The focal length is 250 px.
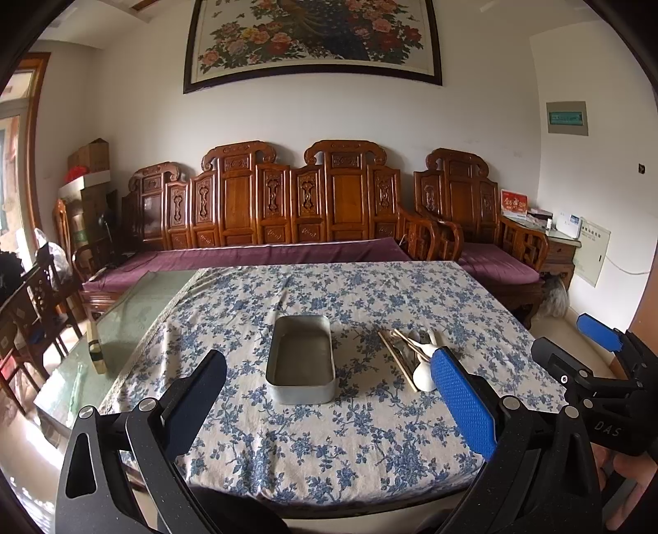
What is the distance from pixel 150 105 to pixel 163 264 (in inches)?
50.88

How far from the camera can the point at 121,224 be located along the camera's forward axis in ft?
4.894

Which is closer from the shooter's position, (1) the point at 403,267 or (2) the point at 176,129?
(1) the point at 403,267

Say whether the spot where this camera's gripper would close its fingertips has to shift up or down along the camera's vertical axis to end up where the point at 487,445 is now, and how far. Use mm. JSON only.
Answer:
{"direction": "down", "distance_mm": 20}

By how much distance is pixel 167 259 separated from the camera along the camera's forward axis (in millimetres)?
1374

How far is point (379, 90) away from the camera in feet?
4.301

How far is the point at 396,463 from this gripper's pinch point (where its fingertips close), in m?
0.316

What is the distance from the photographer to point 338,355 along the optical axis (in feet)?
1.742

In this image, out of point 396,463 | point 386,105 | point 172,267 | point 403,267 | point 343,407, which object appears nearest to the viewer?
point 396,463

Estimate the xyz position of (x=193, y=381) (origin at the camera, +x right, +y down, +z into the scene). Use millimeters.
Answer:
(-53, 40, 84)

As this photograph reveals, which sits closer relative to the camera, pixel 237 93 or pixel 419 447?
pixel 419 447

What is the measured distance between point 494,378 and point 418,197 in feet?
4.504

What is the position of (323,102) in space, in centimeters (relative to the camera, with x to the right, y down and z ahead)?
(-3.6, -115.4, 135.1)

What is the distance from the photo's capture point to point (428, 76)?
122.4 cm

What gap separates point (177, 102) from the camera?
124.7cm

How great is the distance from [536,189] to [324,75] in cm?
193.0

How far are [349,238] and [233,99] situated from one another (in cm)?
126.3

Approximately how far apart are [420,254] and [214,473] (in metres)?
1.223

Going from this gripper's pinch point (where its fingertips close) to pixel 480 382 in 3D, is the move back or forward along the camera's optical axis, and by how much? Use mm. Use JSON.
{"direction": "back", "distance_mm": 49}

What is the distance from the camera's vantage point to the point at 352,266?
3.109ft

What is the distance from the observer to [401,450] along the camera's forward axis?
1.055 feet

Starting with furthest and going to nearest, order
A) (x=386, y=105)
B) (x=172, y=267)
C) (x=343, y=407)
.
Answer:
(x=386, y=105) > (x=172, y=267) > (x=343, y=407)

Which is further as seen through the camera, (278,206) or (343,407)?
(278,206)

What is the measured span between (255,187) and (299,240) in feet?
1.486

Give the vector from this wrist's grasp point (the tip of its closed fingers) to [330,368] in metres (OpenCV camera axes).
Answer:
(0.004, 0.148, 0.368)

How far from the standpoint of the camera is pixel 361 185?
4.975 ft

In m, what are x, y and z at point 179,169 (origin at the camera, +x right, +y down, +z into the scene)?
(-1.066, -0.791, 1.463)
